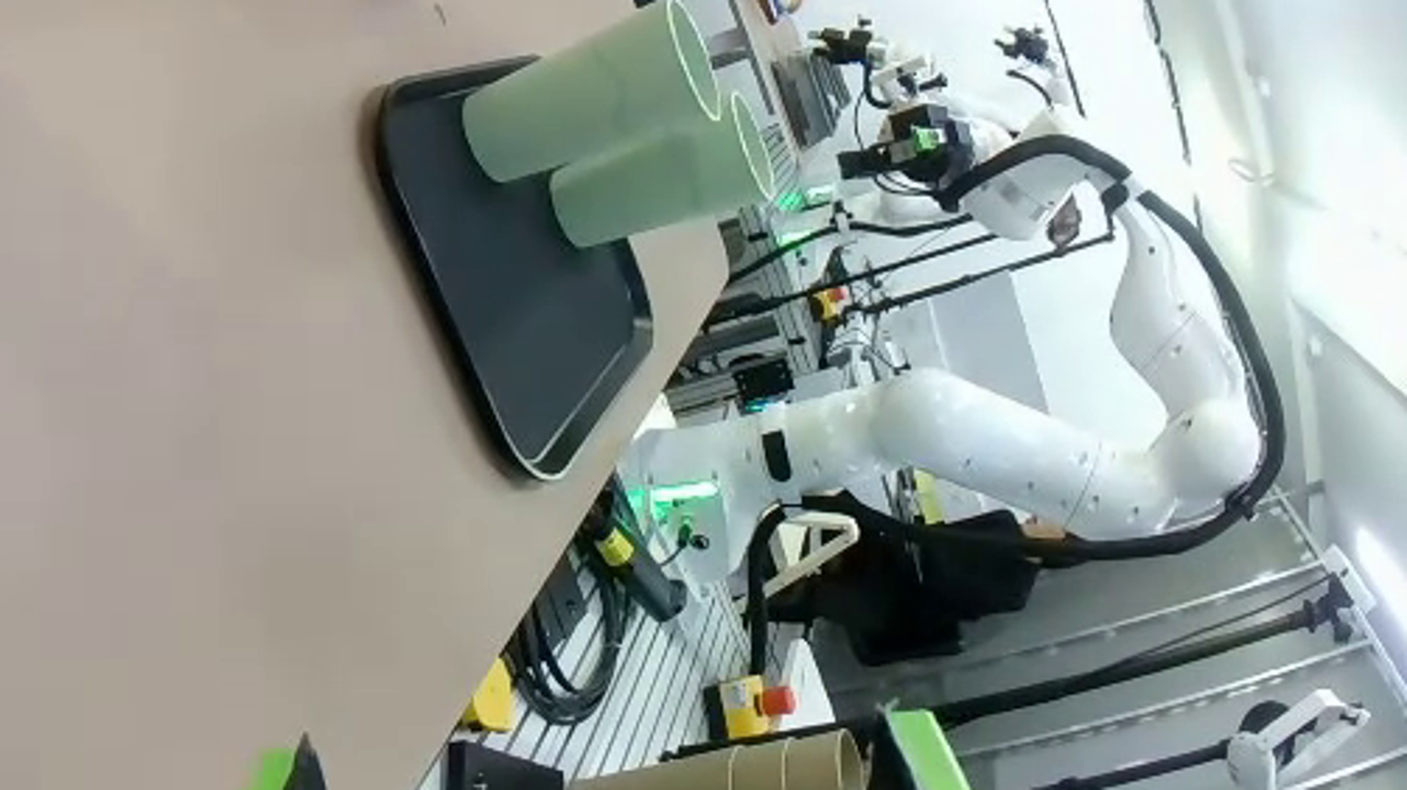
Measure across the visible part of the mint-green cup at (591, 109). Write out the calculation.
True size: about 7.1 cm
Endpoints: (571, 45), (604, 150)
Size in pixels = sqrt((604 - 571)^2 + (150 - 45)^2) = 110 px
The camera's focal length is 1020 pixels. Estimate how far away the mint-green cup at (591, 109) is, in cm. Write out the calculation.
Distance = focal length * true size / size in pixels = 1020 * 7.1 / 110 = 65.8 cm
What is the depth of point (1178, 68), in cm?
352.8
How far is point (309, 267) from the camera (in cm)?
47.2
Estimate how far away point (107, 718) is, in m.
0.300
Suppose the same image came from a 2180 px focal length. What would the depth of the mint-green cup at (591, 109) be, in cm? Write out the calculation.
Distance = focal length * true size / size in pixels = 2180 * 7.1 / 110 = 140.7 cm
